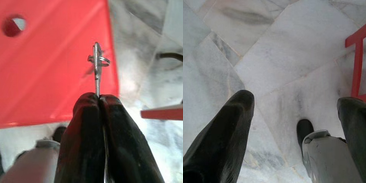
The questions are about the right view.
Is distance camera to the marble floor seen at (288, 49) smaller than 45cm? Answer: No.
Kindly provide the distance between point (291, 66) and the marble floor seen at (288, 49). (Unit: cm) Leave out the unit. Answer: 7.9
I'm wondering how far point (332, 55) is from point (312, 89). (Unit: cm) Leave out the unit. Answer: 16.8
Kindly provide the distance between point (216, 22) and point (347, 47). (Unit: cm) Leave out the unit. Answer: 58.6
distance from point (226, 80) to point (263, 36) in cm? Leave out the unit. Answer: 24.9
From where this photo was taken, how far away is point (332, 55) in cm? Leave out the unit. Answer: 63.7
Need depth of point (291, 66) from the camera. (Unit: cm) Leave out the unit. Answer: 65.5
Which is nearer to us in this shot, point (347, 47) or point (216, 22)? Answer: point (347, 47)
